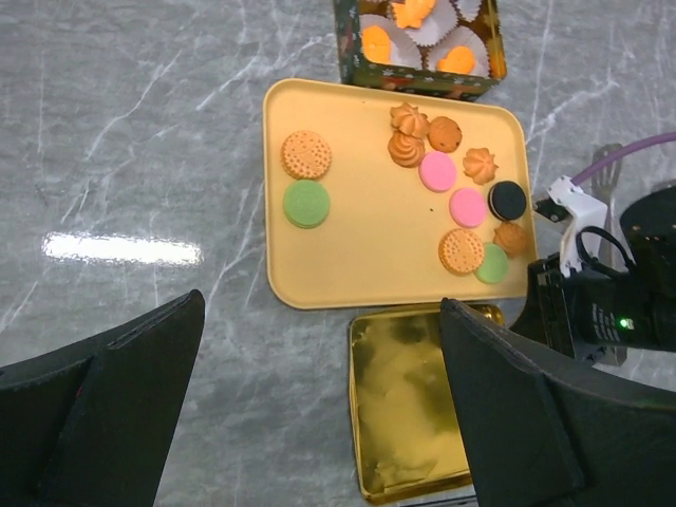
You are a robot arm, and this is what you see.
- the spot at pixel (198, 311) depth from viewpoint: 5.7 in
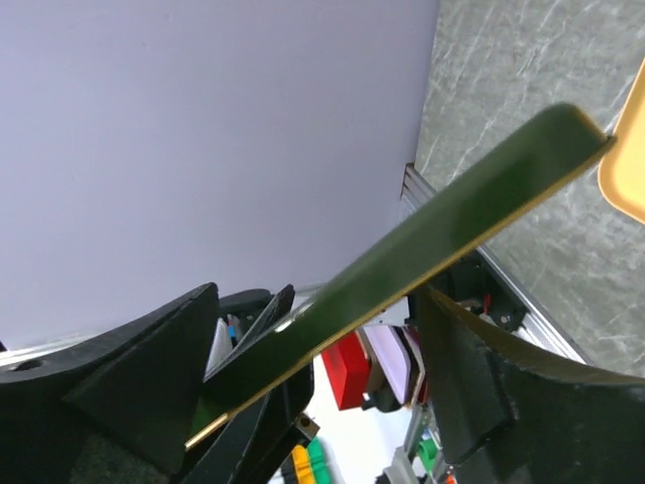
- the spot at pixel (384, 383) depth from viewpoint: 47.1 in
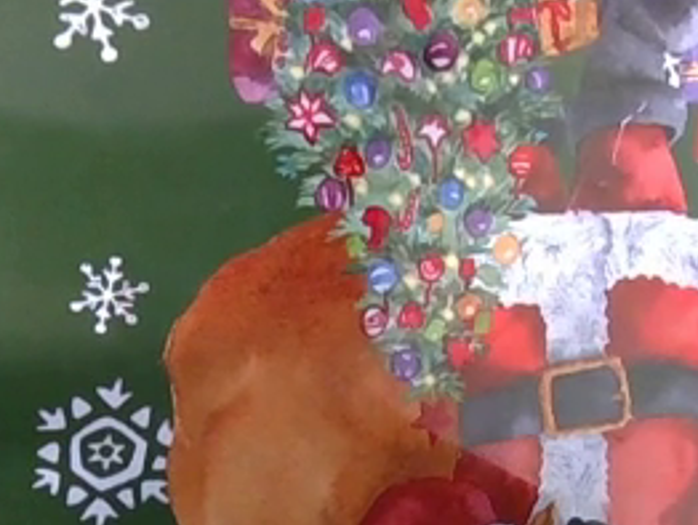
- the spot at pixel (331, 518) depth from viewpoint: 5.4 in
